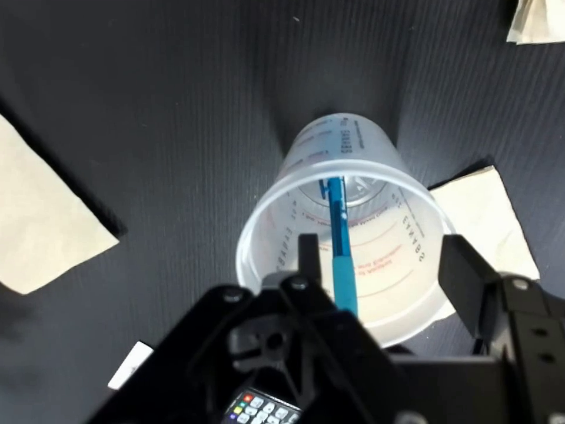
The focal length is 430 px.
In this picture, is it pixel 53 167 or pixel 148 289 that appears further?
pixel 148 289

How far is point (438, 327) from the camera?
331 mm

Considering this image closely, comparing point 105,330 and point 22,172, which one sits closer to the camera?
point 22,172

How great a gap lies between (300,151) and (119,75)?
4.89 inches

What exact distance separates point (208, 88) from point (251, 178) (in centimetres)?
6.2

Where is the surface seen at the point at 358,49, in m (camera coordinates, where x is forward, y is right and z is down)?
(0.236, 0.042, -0.090)

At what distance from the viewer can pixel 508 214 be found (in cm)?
27.4

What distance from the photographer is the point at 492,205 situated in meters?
0.27

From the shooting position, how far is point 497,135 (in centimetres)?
25.2

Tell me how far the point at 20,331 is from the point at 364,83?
1.135 feet

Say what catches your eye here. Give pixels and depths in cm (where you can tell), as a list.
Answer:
- teal-blue pen [345,277]
- translucent whitish cup [343,141]: 20.4 cm

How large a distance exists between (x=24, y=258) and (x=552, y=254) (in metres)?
0.38

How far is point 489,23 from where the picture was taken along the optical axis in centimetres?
22.3

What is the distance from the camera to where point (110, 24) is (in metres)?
0.24

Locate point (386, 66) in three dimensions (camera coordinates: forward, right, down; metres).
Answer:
(0.239, 0.058, -0.081)

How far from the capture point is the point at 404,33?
0.23m

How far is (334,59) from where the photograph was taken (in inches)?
9.47
